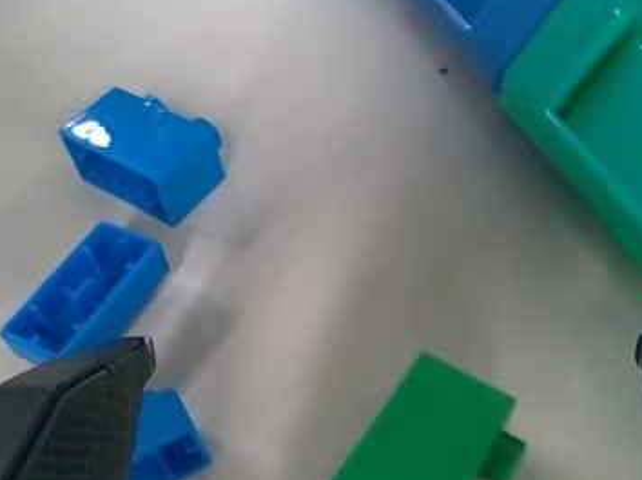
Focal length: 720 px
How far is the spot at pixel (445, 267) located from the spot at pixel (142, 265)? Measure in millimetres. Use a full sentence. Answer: Measured point to point, the spot at pixel (445, 267) and the spot at pixel (142, 265) are 66 millimetres apart.
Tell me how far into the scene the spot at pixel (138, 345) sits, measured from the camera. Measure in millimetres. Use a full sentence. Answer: From where the picture was taken, the spot at pixel (138, 345) is about 100 millimetres away.
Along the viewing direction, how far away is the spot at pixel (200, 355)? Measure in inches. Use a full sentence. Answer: The camera sees the spot at pixel (200, 355) at a depth of 6.0 inches.
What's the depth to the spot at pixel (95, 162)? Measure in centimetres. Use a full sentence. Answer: The camera sees the spot at pixel (95, 162) at a depth of 17.4 centimetres.
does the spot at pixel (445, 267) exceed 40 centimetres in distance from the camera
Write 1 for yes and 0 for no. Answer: 0
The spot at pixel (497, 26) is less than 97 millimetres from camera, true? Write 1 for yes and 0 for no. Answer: 0
